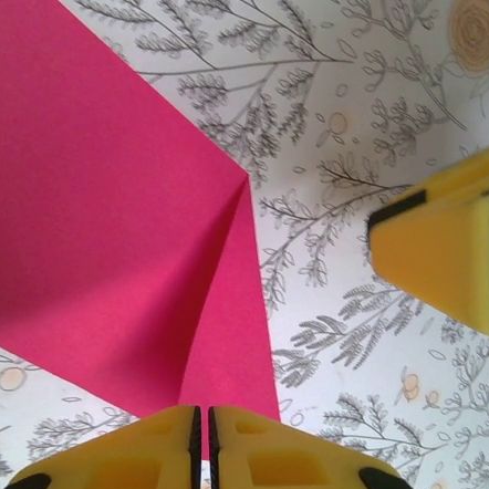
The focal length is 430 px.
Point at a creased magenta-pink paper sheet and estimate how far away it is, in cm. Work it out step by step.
Pixel: (42, 204)
Opposite edges: (30, 361), (162, 99)
Size in the image = sqrt((162 - 30)^2 + (361 - 99)^2) = 293 px
Actual size ≈ 9.9 cm
Distance = focal length * actual size / size in the image = 430 * 9.9 / 293 = 14.5 cm
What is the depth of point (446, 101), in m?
0.21
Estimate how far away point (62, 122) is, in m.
0.14
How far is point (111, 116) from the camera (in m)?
0.14
